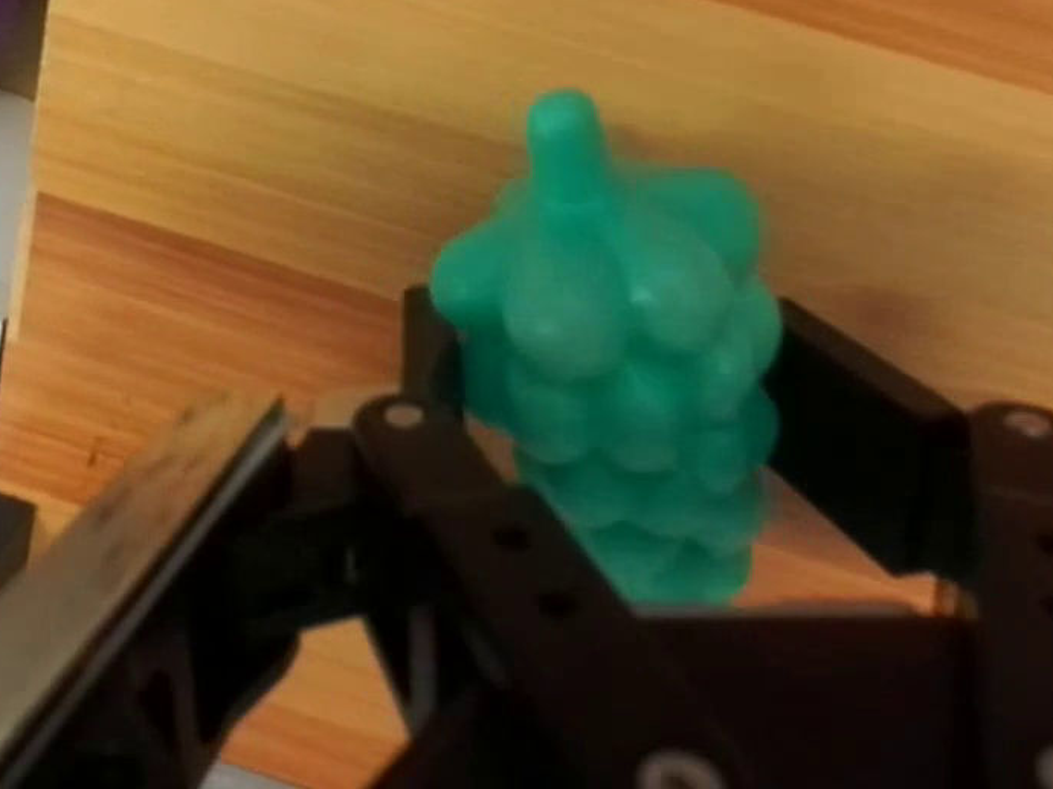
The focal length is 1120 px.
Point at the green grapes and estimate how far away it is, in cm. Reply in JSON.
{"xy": [631, 348], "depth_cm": 14.0}
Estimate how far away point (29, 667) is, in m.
0.087
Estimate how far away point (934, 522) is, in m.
0.102
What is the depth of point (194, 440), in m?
0.118
